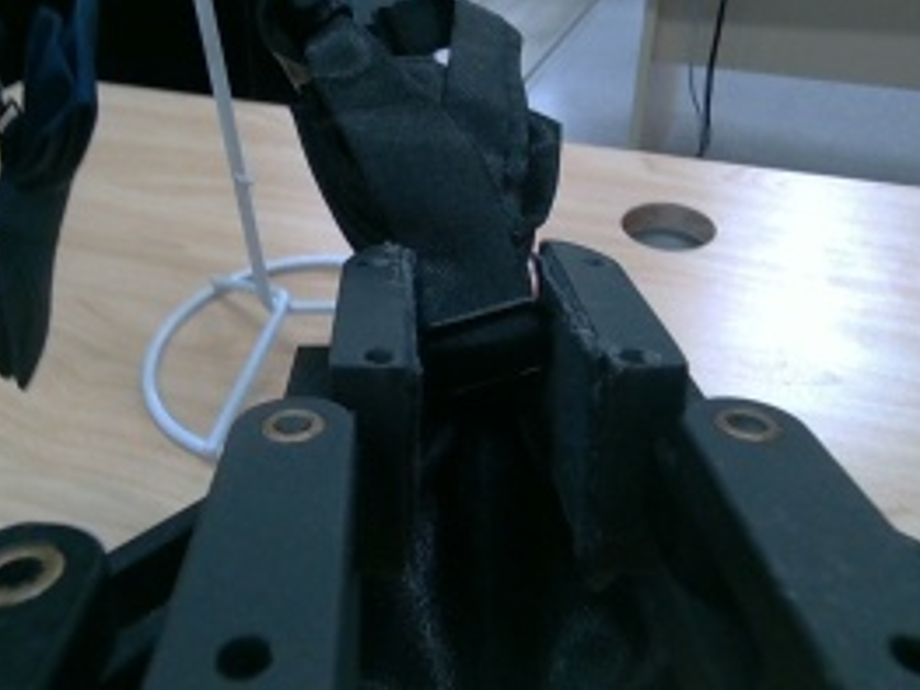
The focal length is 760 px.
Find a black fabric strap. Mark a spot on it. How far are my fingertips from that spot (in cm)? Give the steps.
Where the fingertips would meet: at (474, 313), depth ≈ 11.2 cm
Black fabric strap: at (418, 141), depth ≈ 11.6 cm
Forward = object depth - fingertip depth = 11.6 - 11.2 = 0.4 cm
Right of the fingertips ≈ -0.8 cm
Down from the fingertips ≈ -2.6 cm
Straight-line distance = sqrt(forward^2 + right^2 + down^2) = sqrt(0.4^2 + (-0.8)^2 + (-2.6)^2) = 2.7 cm
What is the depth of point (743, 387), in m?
0.31
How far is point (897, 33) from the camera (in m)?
1.25
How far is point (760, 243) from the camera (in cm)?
39.2
